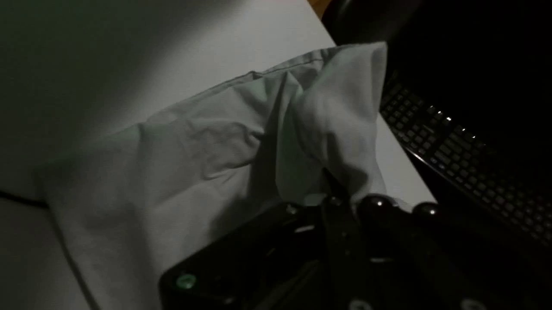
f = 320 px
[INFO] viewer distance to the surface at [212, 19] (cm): 27.2
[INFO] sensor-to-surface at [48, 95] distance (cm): 23.0
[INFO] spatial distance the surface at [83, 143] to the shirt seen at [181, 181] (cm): 8.3
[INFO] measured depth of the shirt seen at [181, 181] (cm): 22.6
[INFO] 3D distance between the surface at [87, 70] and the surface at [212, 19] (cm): 10.7
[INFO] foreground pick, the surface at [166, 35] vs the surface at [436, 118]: surface at [166, 35]
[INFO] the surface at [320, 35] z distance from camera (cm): 31.0
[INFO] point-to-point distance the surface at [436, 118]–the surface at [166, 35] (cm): 56.5
